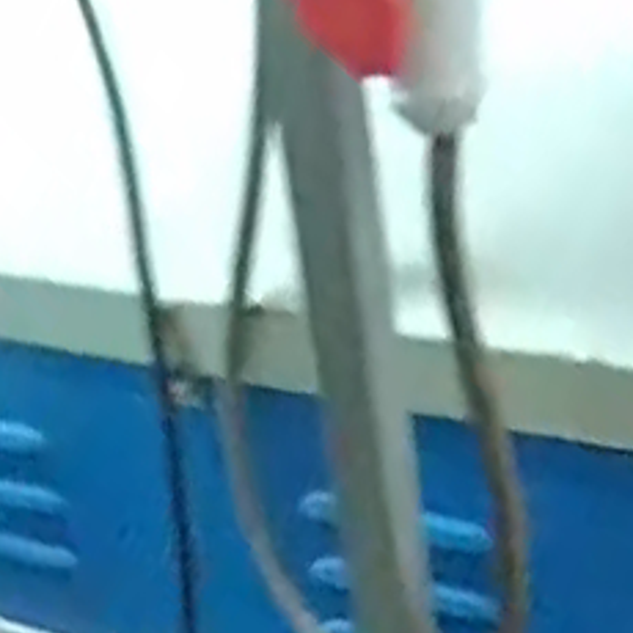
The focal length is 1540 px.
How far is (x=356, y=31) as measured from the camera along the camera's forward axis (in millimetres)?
558

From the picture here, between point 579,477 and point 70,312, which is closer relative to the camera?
point 579,477

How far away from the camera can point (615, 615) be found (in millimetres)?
831

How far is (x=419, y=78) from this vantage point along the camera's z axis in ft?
1.91

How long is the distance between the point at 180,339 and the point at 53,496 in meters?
0.22

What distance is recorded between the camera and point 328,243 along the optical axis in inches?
26.23

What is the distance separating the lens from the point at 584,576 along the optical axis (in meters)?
0.83

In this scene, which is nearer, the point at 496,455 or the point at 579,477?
the point at 496,455

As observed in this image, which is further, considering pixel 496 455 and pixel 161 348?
pixel 161 348

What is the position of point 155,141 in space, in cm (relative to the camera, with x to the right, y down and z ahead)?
(-8.5, -9.2, 82.7)

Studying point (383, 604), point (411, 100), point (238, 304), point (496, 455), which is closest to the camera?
point (411, 100)

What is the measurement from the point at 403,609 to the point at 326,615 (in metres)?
0.15

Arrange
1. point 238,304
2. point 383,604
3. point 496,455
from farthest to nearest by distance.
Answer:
1. point 238,304
2. point 383,604
3. point 496,455

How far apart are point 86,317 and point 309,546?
19.6 cm

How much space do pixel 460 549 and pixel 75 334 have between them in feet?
0.92

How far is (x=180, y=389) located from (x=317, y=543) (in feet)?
0.40

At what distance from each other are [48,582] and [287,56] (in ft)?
1.89

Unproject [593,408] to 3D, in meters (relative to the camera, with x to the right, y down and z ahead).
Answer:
(0.137, 0.045, 0.754)

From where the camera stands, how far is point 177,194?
2.756 feet

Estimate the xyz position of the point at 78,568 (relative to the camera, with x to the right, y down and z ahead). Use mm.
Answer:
(-168, 178, 1082)

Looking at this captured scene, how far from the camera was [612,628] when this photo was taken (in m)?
0.84

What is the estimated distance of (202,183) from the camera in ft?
2.71

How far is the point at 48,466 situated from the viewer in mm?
1050
